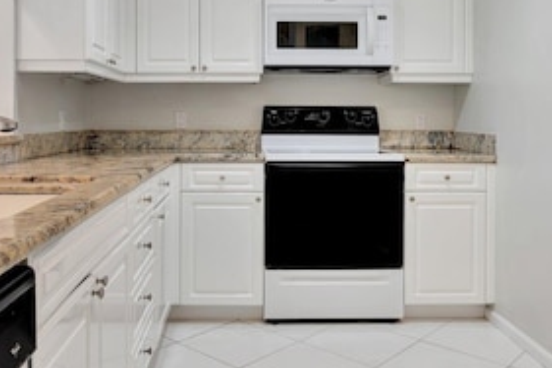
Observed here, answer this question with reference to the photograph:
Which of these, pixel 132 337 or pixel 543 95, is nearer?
pixel 132 337

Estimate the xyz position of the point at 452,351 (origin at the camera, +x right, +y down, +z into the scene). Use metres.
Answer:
(0.83, 0.77, 2.66)

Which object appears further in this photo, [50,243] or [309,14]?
[309,14]

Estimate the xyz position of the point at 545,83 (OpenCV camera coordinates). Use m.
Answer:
(1.18, -0.46, 2.37)

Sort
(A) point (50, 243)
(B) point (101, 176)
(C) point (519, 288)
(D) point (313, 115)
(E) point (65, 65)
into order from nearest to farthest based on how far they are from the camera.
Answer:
1. (A) point (50, 243)
2. (B) point (101, 176)
3. (E) point (65, 65)
4. (C) point (519, 288)
5. (D) point (313, 115)

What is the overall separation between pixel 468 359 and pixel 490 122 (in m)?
1.23

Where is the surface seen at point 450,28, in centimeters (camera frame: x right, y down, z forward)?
(104, -94, 314)

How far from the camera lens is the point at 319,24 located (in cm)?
303

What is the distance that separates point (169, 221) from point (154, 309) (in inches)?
21.6

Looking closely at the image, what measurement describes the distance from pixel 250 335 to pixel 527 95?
70.4 inches

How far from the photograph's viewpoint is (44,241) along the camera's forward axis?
0.93m

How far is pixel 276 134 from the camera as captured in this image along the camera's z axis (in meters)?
3.36

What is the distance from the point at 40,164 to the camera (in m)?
2.27

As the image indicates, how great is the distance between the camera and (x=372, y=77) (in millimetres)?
3412

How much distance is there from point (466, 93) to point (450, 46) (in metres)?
0.32

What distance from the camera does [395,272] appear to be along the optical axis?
9.73 ft

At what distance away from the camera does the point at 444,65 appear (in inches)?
125

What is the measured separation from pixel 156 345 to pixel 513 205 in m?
1.85

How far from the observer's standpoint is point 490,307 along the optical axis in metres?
3.05

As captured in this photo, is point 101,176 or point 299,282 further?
point 299,282

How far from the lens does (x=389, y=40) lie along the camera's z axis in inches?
120

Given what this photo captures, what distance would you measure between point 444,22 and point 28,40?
2312mm

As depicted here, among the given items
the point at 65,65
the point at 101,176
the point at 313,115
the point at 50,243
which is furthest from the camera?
the point at 313,115
